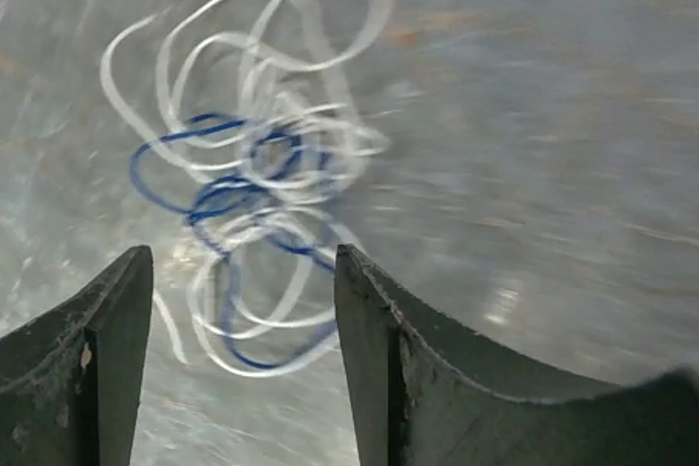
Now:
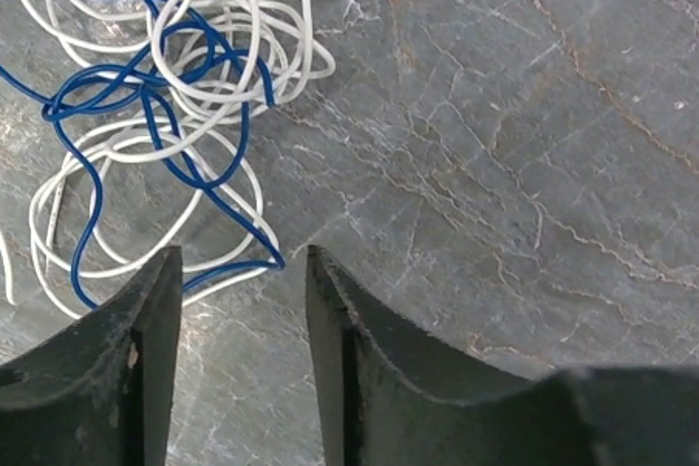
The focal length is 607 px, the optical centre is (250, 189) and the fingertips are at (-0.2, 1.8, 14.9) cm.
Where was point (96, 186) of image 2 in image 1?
[228, 267]
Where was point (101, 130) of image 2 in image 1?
[229, 226]
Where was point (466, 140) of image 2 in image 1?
[525, 172]
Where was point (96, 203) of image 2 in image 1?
[231, 280]
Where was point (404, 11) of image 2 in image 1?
[444, 81]
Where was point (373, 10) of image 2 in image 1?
[418, 87]
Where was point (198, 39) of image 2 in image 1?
[287, 144]
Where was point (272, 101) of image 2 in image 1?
[347, 177]
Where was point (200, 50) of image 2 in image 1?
[289, 151]
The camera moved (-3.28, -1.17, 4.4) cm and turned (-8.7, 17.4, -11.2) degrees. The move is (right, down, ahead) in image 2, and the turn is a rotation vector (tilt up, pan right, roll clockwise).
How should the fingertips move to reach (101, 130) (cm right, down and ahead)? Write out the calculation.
Match in image 1: (229, 226)
Lens distortion: small
With the camera's turn undone = (229, 226) rotated by (8.7, -17.4, 11.2) degrees = (39, 109)
Shift in x = 39 − 101 = -62 px
Pixels from centre = 39 − 250 = -211 px
Depth = (focal length × move right − pixels from centre × move ahead) / shift = (607 × (-3.28) − (-211) × 4.4) / (-62) = (-1990.96 − (-928.4)) / (-62) = -1062.56 / (-62) = 17.1 cm
Right of the camera = (x − centre x) × depth / focal length = (101 − 250) × 17.1 / 607 = -4.2 cm
Down from the camera = (y − centre y) × depth / focal length = (130 − 189) × 17.1 / 607 = -1.7 cm
From the fingertips = (right, down, depth) − fingertips = (-4.2, -1.7, 17.1) − (-0.2, 1.8, 14.9) = (-4.0, -3.5, 2.2) cm
Would the fingertips close on that exact spot? no
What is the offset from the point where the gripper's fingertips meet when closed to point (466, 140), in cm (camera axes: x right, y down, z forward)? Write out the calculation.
Match in image 1: (525, 172)
Lens distortion: small
With the camera's turn undone = (525, 172) rotated by (8.7, -17.4, 11.2) degrees = (333, 117)
Shift in x = 333 − 466 = -133 px
Pixels from centre = 333 − 250 = 83 px
Depth = (focal length × move right − pixels from centre × move ahead) / shift = (607 × (-3.28) − 83 × 4.4) / (-133) = (-1990.96 − 365.2) / (-133) = -2356.16 / (-133) = 17.7 cm
Right of the camera = (x − centre x) × depth / focal length = (466 − 250) × 17.7 / 607 = 6.3 cm
Down from the camera = (y − centre y) × depth / focal length = (140 − 189) × 17.7 / 607 = -1.4 cm
From the fingertips = (right, down, depth) − fingertips = (6.3, -1.4, 17.7) − (-0.2, 1.8, 14.9) = (6.5, -3.2, 2.8) cm
Would the fingertips close on that exact spot? no
